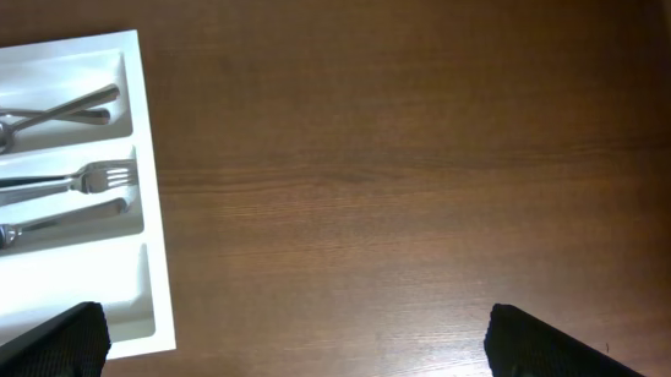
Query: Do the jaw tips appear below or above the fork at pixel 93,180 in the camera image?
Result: below
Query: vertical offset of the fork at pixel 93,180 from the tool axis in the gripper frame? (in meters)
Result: down 0.117 meters
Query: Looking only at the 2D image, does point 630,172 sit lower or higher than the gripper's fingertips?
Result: higher
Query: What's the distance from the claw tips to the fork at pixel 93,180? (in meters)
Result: 0.417 meters
